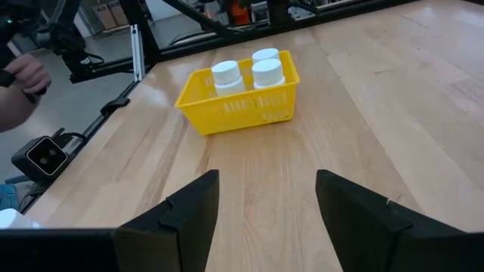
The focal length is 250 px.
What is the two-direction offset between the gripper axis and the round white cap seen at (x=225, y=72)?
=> left 1.3 inches and up 0.9 inches
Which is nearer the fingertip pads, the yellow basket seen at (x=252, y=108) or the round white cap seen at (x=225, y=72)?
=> the yellow basket
